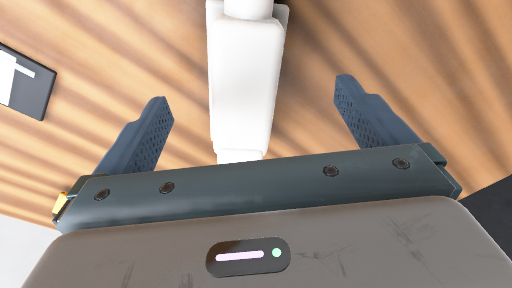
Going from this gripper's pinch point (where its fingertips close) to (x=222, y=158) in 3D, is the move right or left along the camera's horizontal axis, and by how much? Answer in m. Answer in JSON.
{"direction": "left", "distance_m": 0.025}

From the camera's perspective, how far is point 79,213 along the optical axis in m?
0.070

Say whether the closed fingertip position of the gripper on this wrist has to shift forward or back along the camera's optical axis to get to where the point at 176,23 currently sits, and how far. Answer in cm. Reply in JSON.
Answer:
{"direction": "forward", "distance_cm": 2.6}

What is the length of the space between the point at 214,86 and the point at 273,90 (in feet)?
0.137

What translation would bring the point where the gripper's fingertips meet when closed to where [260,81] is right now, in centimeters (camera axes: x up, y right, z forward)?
(1.3, 0.6, 0.4)

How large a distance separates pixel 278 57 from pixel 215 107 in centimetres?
5.8

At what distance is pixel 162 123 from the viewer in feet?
0.486

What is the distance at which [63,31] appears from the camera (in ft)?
0.618

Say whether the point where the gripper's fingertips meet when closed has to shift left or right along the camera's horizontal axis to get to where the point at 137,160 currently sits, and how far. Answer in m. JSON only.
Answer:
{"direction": "left", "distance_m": 0.053}

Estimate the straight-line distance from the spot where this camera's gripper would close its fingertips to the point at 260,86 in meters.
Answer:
0.013

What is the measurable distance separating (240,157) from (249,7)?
11.1 centimetres

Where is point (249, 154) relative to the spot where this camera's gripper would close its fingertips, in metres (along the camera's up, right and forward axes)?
(-0.039, -0.002, 0.041)

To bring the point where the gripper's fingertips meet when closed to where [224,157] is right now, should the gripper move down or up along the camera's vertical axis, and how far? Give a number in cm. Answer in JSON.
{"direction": "down", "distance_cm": 4.2}

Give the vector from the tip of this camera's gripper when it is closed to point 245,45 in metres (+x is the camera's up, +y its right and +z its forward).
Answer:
(0.031, -0.003, -0.011)

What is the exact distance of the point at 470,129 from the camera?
0.263 meters

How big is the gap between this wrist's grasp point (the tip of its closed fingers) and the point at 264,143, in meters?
0.050

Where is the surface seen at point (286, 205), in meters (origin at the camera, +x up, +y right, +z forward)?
(-0.017, 0.008, 0.064)

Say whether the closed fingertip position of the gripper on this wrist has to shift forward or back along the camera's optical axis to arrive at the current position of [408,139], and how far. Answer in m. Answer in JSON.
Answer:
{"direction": "back", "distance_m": 0.064}

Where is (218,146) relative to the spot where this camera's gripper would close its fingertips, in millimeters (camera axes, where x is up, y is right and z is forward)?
(-32, -28, 38)

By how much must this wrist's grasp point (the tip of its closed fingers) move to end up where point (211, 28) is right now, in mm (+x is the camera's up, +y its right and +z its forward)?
(41, -24, -14)
